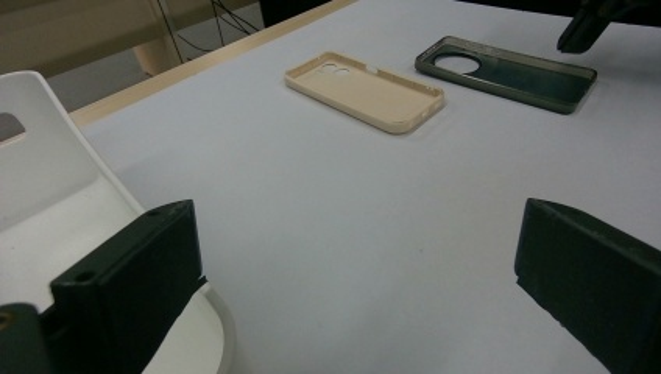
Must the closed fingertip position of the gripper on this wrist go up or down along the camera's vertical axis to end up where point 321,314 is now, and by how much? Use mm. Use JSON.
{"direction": "down", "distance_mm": 64}

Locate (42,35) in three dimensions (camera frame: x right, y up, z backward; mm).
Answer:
(-1063, 564, -1243)

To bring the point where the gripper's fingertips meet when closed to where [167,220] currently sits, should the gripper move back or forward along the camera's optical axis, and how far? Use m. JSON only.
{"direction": "back", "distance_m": 0.036}

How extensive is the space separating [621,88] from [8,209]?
54.9cm

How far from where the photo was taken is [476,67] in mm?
382

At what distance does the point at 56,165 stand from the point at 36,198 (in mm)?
30

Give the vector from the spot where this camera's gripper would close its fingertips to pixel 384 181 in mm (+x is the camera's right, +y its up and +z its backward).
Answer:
(33, 12, -151)

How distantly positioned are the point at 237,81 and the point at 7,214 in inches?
9.78

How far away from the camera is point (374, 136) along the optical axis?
1.009 feet

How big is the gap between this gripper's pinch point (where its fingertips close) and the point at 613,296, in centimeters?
6.8

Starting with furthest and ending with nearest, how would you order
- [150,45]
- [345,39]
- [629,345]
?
[150,45] → [345,39] → [629,345]

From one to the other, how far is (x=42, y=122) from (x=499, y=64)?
425 millimetres

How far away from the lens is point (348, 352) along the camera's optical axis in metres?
0.175

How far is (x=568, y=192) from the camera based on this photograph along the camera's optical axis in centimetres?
24.5

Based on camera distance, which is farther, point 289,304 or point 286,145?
point 286,145

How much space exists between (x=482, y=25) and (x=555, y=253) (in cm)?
47.9

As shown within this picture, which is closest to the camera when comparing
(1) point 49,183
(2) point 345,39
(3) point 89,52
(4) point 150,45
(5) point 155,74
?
(1) point 49,183

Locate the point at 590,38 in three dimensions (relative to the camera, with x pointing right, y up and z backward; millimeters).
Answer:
(258, 148, -333)

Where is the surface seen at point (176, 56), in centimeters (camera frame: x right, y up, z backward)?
(-73.7, 62.8, -161.6)

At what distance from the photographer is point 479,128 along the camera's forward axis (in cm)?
30.4

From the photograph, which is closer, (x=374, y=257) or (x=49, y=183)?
(x=374, y=257)

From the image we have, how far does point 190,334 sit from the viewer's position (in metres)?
0.189

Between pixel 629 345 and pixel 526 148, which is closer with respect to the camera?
pixel 629 345

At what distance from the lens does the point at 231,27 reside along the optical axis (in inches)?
78.54

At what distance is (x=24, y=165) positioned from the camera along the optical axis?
240 millimetres

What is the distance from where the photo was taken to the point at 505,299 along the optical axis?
0.191m
